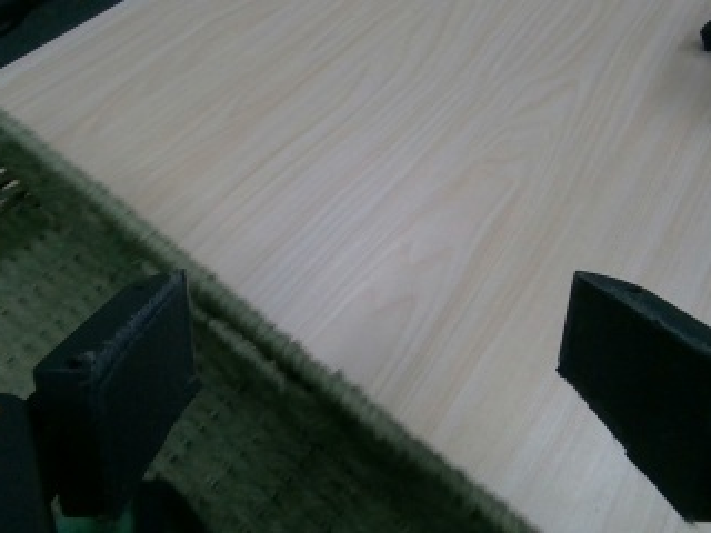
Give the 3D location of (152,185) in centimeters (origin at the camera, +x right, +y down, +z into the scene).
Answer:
(-13.3, -5.3, 31.0)

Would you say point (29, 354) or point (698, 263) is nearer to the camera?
point (29, 354)

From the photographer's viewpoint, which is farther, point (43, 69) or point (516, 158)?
point (43, 69)

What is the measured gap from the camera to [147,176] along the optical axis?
1.029ft

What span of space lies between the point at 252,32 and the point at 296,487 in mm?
355

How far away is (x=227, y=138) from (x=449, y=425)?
236 mm

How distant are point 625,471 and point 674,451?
19.3 centimetres

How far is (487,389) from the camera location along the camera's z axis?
25.0cm

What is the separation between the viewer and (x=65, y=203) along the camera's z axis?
19.9 centimetres

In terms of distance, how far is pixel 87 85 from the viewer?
0.359m

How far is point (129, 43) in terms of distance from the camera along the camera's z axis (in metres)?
0.388

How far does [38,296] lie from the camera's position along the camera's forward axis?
255 mm

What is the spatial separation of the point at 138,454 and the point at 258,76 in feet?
1.143

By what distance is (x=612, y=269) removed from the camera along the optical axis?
11.51 inches

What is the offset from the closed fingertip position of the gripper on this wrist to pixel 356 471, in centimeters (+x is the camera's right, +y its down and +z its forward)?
(-0.5, 8.1, 9.4)

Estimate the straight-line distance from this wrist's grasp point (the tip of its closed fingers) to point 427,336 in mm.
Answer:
157

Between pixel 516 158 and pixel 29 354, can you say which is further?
pixel 516 158

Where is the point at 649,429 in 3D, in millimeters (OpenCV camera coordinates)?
(46, 26, 77)

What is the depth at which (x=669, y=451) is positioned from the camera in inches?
2.90

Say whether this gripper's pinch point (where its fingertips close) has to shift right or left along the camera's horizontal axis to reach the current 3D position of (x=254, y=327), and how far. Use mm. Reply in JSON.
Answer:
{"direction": "left", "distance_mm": 33}

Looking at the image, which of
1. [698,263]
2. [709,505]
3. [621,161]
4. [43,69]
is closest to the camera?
[709,505]

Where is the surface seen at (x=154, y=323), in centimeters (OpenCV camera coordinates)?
(-3.3, 0.9, 7.8)

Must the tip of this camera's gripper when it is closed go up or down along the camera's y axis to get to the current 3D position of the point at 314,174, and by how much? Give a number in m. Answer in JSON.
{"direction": "up", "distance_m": 0.069}

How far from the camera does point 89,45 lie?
38.5 centimetres

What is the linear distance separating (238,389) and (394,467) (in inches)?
4.63

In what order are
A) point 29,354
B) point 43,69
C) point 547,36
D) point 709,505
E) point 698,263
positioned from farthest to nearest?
point 547,36
point 43,69
point 698,263
point 29,354
point 709,505

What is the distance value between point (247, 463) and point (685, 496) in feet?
0.610
